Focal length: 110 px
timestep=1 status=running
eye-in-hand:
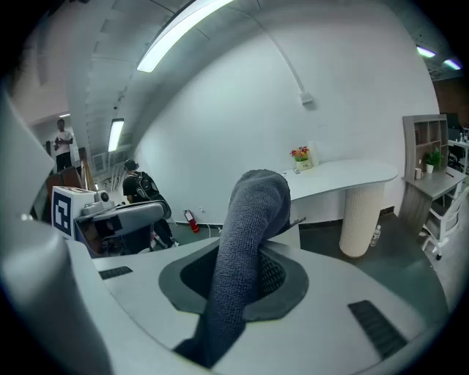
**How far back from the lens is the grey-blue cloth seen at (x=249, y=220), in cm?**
around 8.7 cm

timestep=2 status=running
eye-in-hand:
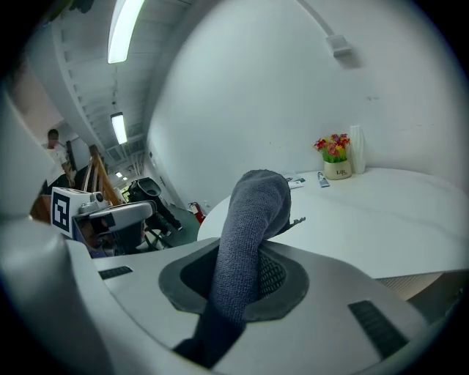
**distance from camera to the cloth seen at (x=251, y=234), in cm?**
around 8.1 cm

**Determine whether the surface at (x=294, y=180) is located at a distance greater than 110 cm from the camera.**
no

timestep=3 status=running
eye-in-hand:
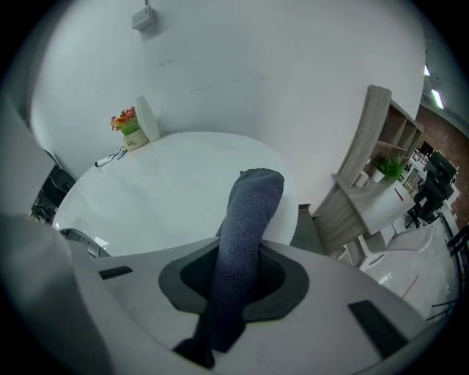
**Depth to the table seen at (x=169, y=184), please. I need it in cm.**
around 20.3 cm

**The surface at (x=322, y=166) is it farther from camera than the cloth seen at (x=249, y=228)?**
yes

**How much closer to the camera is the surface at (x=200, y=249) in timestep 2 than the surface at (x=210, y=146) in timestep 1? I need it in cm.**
121.3 cm

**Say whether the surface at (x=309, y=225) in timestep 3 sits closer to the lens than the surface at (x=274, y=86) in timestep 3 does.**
no

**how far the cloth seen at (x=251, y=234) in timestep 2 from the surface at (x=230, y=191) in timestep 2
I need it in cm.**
around 105.4 cm

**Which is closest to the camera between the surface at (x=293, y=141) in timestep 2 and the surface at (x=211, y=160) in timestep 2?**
the surface at (x=293, y=141) in timestep 2

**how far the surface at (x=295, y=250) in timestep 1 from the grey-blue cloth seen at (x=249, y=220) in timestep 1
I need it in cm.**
around 4.4 cm

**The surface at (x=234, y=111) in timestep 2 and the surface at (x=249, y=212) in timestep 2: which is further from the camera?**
the surface at (x=234, y=111) in timestep 2

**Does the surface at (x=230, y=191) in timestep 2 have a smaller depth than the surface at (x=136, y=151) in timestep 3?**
no

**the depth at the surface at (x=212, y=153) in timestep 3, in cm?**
around 27.4 cm

